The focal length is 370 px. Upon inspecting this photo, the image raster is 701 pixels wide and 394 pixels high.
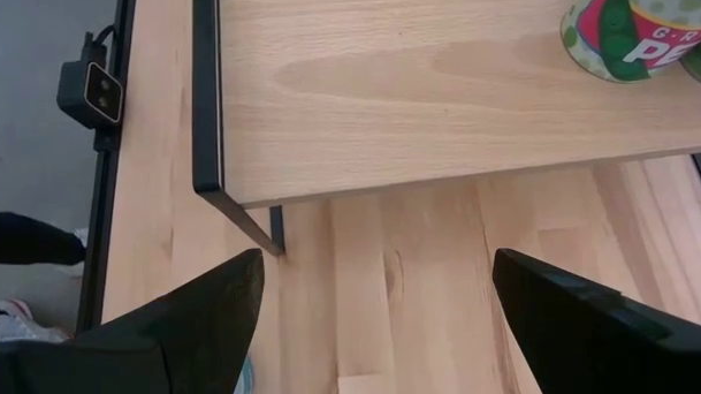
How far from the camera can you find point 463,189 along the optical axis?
34.0cm

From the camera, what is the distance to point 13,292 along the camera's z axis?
1.091m

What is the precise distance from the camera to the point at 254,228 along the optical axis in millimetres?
227

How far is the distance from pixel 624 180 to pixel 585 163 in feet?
0.643

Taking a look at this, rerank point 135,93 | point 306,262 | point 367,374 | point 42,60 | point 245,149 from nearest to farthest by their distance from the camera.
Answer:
point 245,149 < point 367,374 < point 306,262 < point 135,93 < point 42,60

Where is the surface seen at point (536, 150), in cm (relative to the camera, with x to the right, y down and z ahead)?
(9.7, -2.4, 19.4)

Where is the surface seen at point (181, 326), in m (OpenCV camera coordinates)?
(-0.029, 0.022, 0.063)

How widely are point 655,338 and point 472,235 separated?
276 mm

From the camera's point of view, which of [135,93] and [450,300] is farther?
[135,93]

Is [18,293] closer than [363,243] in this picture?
No

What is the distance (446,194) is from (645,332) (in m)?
0.282

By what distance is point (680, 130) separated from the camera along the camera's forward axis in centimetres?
19.8

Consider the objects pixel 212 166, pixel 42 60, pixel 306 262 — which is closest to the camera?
pixel 212 166

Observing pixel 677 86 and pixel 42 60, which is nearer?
pixel 677 86

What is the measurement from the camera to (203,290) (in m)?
0.076

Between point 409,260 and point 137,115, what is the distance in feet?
0.965

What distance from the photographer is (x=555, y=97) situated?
0.203m

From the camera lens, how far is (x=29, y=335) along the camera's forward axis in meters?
0.971

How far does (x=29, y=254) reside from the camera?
0.888 m

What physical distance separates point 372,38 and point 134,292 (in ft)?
0.915

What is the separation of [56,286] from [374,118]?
129.4 cm

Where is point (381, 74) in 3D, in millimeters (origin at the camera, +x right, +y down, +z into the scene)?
(17, -68, 207)

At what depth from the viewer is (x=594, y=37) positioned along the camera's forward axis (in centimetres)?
19.3
